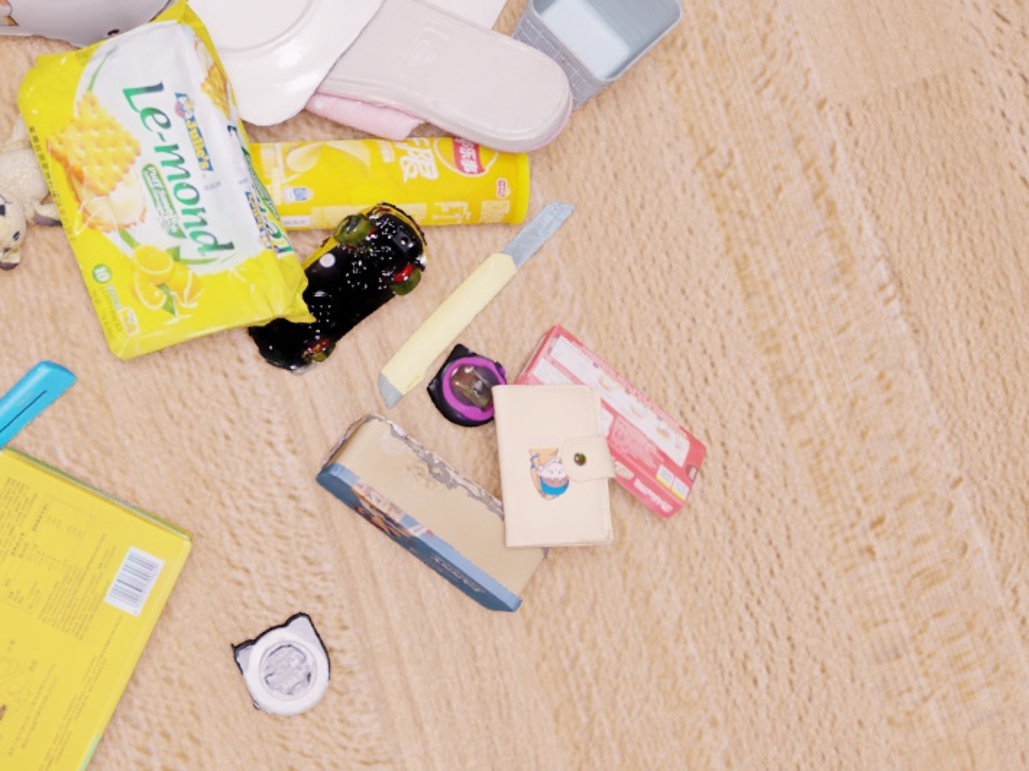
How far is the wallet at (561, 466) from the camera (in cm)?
94.6
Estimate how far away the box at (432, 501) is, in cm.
97.4
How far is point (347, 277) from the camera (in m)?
0.975
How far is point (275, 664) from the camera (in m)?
0.963
